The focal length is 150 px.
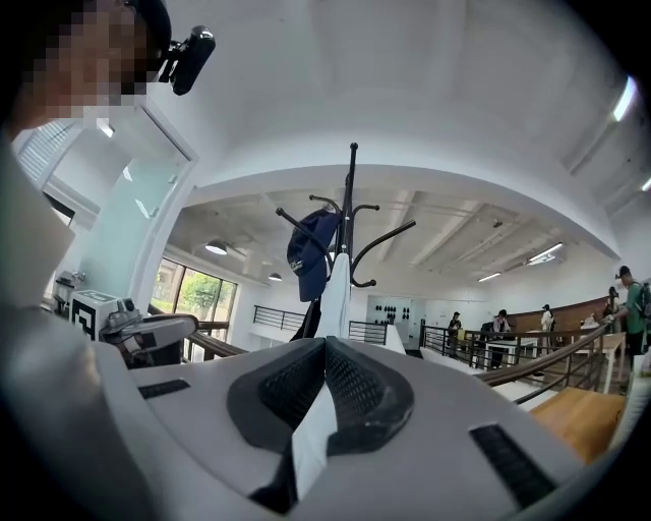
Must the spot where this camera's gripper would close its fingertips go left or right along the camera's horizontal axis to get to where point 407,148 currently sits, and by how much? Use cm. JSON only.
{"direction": "right", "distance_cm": 58.3}

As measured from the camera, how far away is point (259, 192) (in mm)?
1169

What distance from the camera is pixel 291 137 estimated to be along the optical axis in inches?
45.69

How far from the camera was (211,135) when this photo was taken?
1107 millimetres

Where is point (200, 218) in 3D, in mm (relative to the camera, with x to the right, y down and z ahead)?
(-3461, -1191, 3477)

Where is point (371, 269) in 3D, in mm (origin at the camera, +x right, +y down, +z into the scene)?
(1714, 293, 5695)

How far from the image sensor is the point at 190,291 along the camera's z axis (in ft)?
12.941

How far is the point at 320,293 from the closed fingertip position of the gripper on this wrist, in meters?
0.295

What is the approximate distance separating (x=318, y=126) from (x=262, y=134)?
2.086ft

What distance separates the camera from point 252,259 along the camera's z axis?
157.23 inches

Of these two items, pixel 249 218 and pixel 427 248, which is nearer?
pixel 249 218

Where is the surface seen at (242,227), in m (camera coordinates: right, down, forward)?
(-2.406, -0.976, 4.051)

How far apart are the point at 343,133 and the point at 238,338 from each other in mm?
7191

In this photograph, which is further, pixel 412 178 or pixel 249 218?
pixel 249 218

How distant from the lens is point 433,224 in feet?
10.859

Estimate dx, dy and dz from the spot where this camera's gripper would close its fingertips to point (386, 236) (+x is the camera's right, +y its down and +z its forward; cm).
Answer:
(15.9, -11.7, 27.1)

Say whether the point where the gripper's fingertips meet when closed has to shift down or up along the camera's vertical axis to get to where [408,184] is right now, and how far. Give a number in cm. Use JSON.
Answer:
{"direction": "up", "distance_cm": 57.3}

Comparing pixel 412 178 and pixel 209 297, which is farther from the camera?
pixel 209 297

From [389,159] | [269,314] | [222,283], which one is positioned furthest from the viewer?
[269,314]

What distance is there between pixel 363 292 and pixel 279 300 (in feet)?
11.348

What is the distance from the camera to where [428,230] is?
11.732 feet

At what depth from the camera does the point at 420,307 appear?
18.841ft

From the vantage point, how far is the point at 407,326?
5.699 metres

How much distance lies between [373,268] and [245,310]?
218.93 inches

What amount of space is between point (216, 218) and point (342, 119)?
403.3cm

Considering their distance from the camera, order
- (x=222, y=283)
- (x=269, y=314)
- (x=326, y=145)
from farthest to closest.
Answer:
(x=269, y=314)
(x=222, y=283)
(x=326, y=145)

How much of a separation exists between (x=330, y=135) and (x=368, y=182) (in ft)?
1.885
